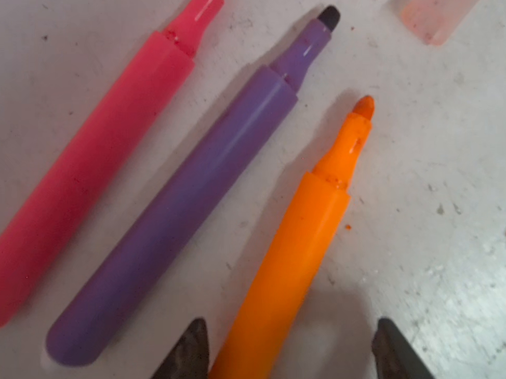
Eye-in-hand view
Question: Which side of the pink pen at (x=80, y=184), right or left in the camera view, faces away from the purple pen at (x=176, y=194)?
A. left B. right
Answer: A. left

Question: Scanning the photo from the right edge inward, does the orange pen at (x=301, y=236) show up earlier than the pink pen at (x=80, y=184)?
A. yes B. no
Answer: A. yes

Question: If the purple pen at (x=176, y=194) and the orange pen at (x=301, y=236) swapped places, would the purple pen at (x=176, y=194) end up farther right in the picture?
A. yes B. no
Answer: A. yes

